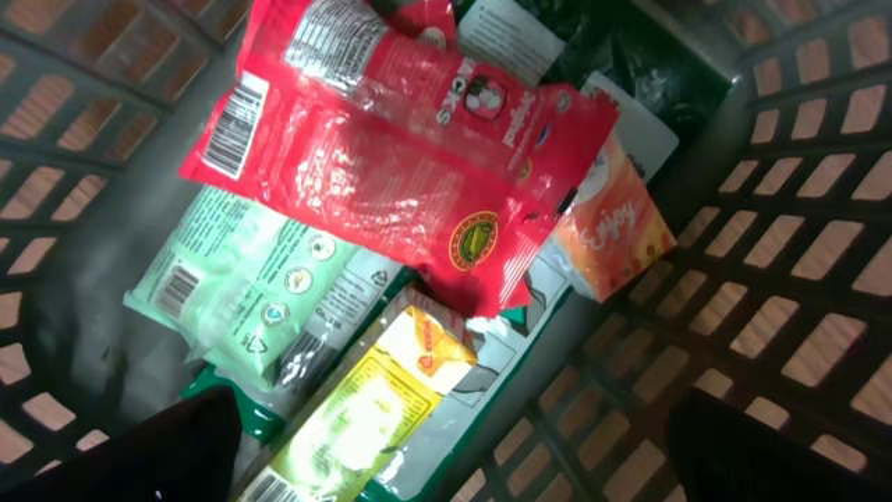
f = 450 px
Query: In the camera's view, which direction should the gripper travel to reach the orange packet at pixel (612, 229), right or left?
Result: Right.
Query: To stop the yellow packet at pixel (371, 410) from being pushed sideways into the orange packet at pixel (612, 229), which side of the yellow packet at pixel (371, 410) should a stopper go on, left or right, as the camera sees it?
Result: Right.
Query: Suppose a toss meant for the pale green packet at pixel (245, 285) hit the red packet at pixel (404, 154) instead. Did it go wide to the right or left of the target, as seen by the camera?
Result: Right.
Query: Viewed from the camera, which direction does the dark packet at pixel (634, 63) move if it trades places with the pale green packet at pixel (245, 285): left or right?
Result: Left.
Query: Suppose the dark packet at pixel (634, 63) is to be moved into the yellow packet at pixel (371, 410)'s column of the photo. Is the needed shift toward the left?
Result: Yes.
